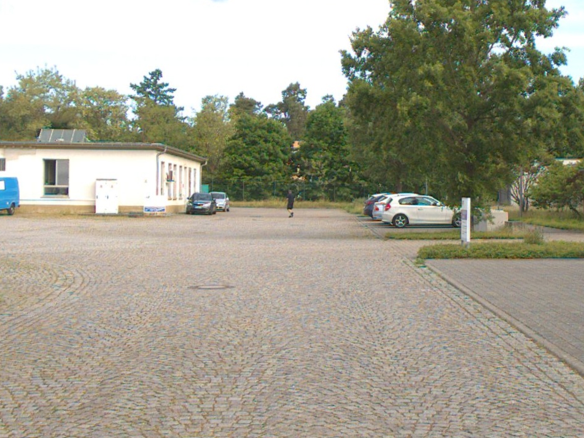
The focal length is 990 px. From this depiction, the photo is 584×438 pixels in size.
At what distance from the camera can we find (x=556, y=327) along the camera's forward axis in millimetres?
11201

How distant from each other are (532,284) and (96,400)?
10420 millimetres

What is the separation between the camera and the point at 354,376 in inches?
331

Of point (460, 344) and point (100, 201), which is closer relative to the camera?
point (460, 344)

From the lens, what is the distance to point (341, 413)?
7125 mm

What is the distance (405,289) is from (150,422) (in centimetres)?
967

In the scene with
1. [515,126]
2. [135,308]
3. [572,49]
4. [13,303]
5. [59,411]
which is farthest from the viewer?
[572,49]

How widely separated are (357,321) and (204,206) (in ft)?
185

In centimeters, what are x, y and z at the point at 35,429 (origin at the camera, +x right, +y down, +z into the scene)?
(-171, 134, 677)

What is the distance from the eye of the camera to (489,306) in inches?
538

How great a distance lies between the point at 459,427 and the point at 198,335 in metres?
4.78

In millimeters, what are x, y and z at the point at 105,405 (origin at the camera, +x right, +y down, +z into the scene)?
(-1366, 1296, 7392)

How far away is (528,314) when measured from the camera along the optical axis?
12512 millimetres

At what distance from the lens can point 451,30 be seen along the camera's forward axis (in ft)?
102

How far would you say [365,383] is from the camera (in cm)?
810

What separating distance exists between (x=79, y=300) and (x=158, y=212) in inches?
1810

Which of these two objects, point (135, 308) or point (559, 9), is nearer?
point (135, 308)

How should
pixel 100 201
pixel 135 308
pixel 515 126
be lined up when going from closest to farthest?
pixel 135 308 < pixel 515 126 < pixel 100 201

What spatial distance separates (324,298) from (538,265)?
24.4ft

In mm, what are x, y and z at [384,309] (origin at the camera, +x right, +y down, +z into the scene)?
(1234, 1153, 13245)

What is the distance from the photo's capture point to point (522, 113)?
31607 millimetres

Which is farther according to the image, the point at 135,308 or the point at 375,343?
the point at 135,308

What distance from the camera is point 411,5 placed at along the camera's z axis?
35087mm
